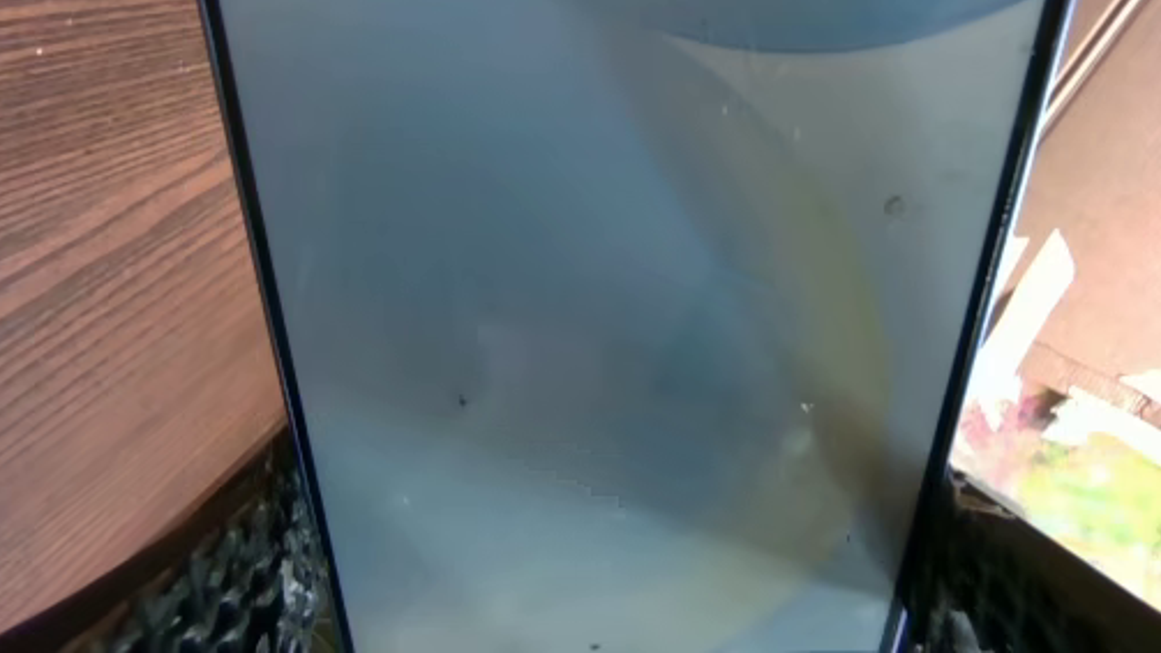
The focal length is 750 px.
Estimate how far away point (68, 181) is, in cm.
18.6
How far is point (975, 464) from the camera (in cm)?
105.1
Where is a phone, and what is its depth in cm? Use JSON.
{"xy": [633, 61], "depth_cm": 6.5}
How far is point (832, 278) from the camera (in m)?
0.073
